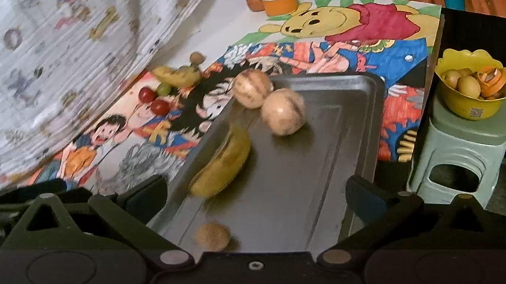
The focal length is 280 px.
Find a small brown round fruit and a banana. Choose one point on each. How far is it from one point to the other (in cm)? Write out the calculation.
Small brown round fruit: at (282, 110), depth ~ 28.9 cm
Banana: at (229, 159), depth ~ 27.6 cm
Offset in the image plane ~ 7.3 cm
Depth offset = 28.9 - 27.6 = 1.3 cm
Total distance = sqrt(offset in the image plane**2 + depth offset**2) = sqrt(7.3**2 + 1.3**2) = 7.4 cm
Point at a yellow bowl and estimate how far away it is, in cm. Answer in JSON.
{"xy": [472, 108], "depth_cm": 47.3}
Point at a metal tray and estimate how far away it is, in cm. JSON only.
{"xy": [285, 202], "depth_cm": 24.5}
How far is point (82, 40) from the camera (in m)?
0.40
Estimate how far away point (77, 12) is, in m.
0.38
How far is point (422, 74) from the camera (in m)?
0.29
